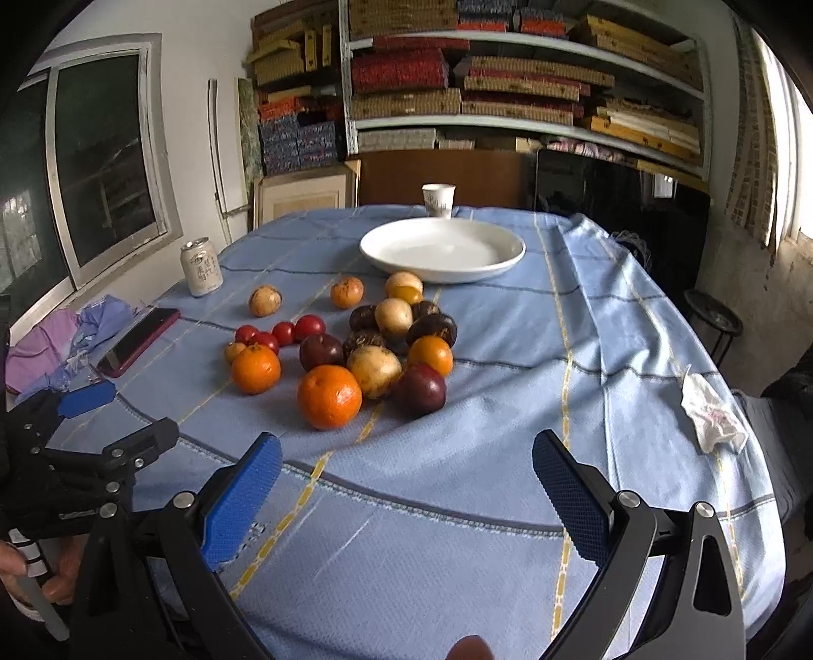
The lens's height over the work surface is 18cm.
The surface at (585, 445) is 0cm above the work surface.
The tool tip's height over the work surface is 7cm.
